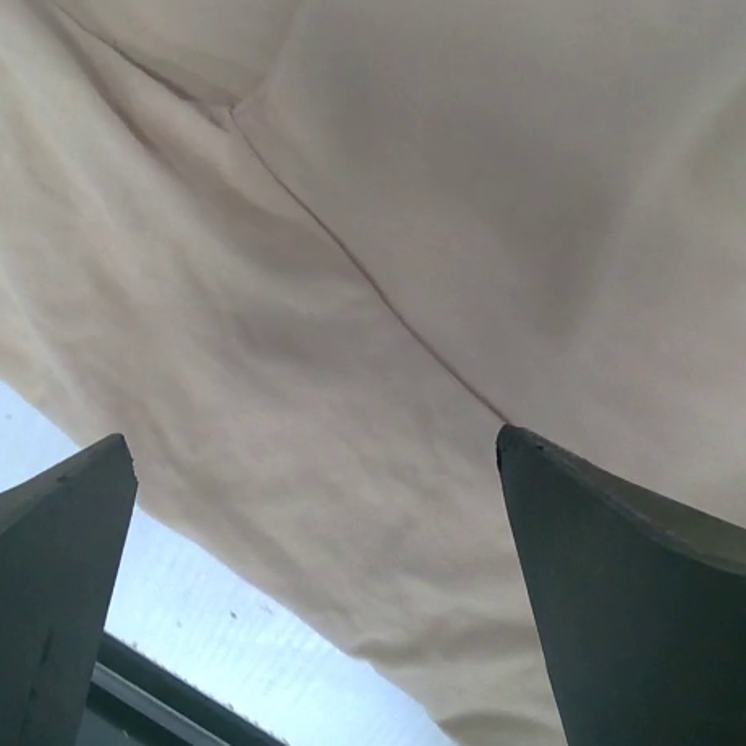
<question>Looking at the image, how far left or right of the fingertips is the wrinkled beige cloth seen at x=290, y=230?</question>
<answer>Left 0.8 cm.</answer>
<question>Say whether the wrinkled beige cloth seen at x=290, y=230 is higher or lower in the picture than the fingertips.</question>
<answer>Higher.</answer>
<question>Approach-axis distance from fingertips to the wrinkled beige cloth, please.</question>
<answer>7.0 cm.</answer>
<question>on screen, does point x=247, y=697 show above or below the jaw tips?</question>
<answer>Below.</answer>
